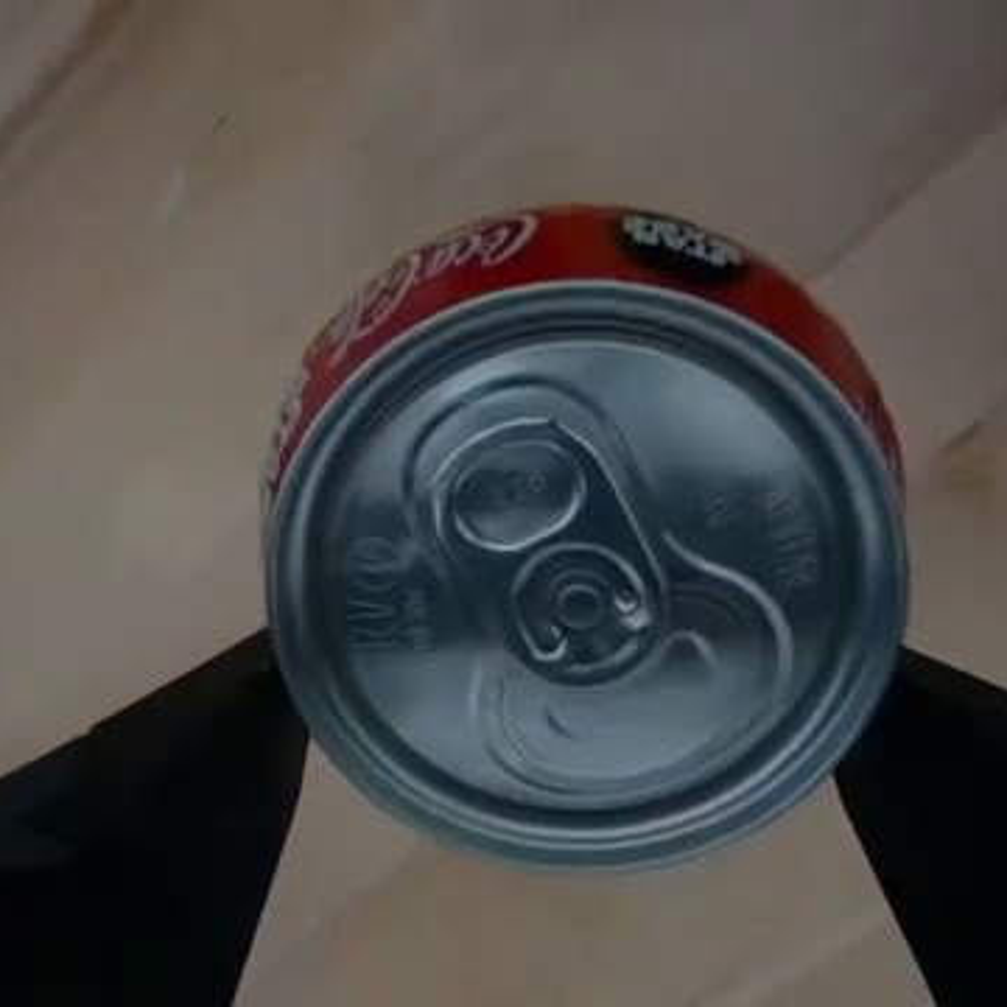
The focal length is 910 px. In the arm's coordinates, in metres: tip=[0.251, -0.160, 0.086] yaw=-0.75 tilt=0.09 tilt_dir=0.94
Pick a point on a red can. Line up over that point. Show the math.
Red can: at (586, 538)
Where the gripper would land: (571, 668)
Error right in the image ≈ -0.002 m
Error up in the image ≈ 0.024 m
Image right, in the arm's axes = (cos(yaw), sin(yaw)) = (cos(-0.75), sin(-0.75)) = (0.732, -0.682)
Image up, in the arm's axes = (-sin(yaw), cos(yaw)) = (0.682, 0.732)
Move = error right × image right + error up × image up = -0.002 × (0.732, -0.682) + 0.024 × (0.682, 0.732) = (0.015, 0.019) m
Target = tip + move = (0.251, -0.160) + (0.015, 0.019) = (0.266, -0.141) m
Length of the move = √(0.015² + 0.019²) = 0.024 m
Lined up before moving (within 0.02 m)? 0.024 ≥ 0.02, so no
